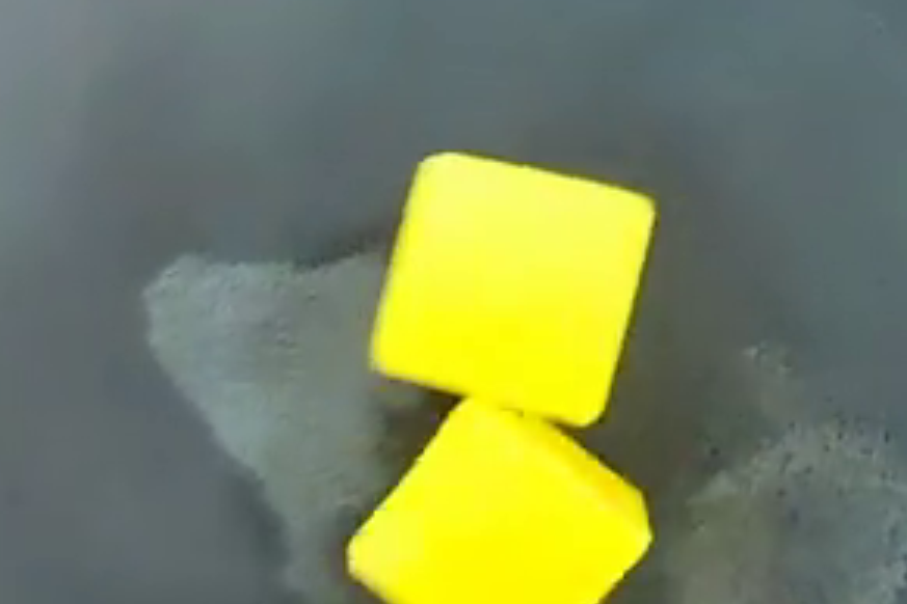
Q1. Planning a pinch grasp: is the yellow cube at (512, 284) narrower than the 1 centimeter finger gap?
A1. No

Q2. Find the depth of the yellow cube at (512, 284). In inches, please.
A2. From where the picture was taken, the yellow cube at (512, 284) is about 3.3 inches away.

